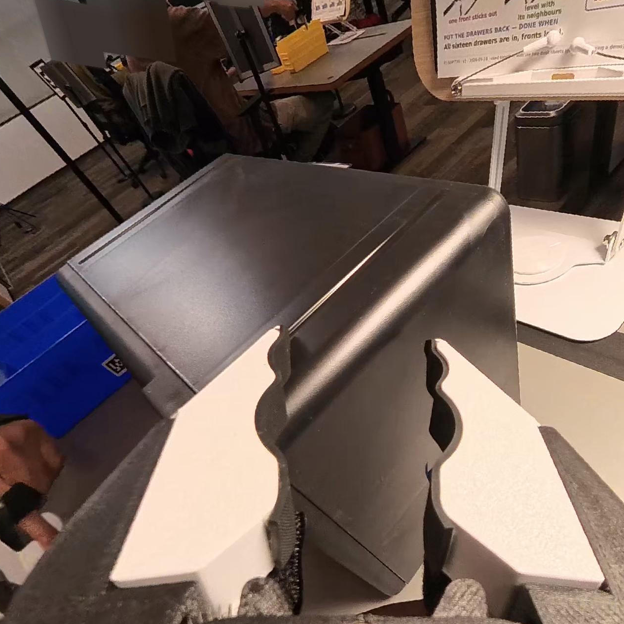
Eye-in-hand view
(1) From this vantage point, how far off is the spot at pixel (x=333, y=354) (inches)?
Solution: about 5.5 in
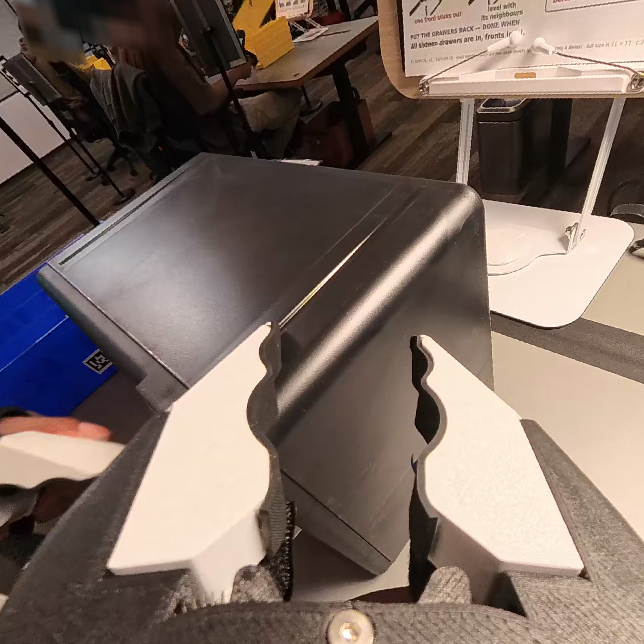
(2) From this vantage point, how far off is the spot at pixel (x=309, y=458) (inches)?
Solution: about 5.7 in
